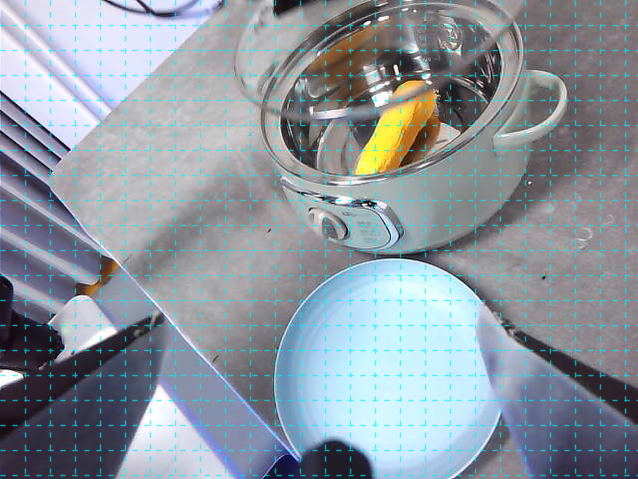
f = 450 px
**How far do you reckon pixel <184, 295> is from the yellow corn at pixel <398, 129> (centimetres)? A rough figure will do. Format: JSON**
{"answer_cm": 31}

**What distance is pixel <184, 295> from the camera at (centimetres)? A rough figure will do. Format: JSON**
{"answer_cm": 54}

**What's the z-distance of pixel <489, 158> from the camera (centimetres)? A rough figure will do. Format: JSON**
{"answer_cm": 35}

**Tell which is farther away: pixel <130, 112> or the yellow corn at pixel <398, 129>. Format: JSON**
{"answer": "pixel <130, 112>"}

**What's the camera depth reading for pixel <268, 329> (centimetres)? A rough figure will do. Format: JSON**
{"answer_cm": 47}

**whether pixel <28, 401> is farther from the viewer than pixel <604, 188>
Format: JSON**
{"answer": false}

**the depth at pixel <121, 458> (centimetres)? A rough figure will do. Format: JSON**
{"answer_cm": 11}

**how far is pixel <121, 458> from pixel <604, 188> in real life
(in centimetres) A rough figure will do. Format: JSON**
{"answer_cm": 44}

